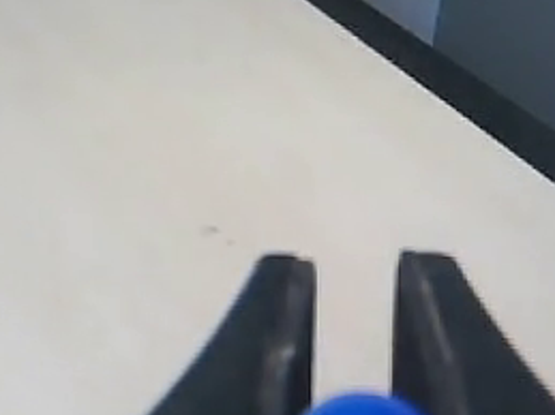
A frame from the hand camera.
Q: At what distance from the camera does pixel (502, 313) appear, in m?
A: 0.510m
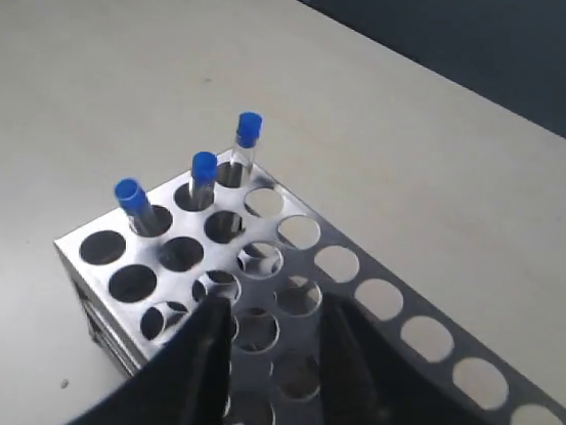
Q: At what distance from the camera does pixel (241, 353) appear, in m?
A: 0.210m
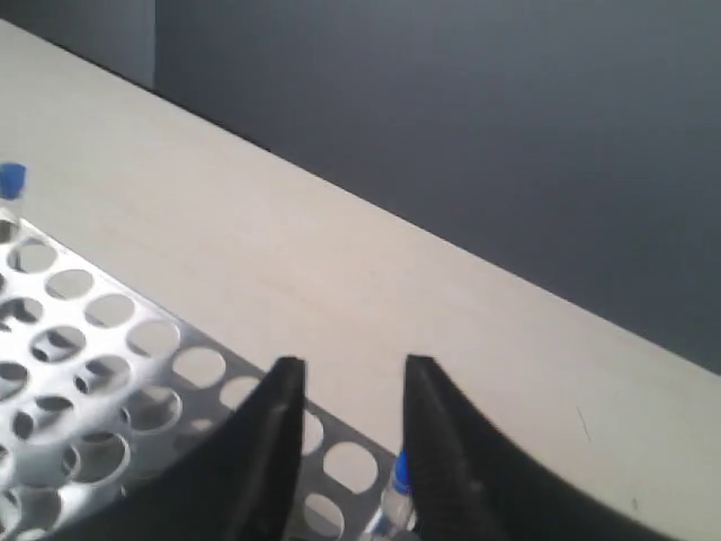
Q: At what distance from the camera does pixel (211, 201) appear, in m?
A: 0.496m
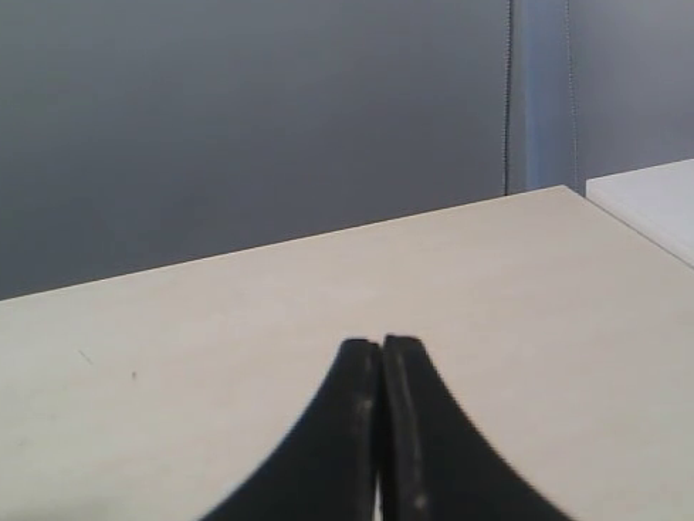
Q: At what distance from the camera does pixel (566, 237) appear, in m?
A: 0.631m
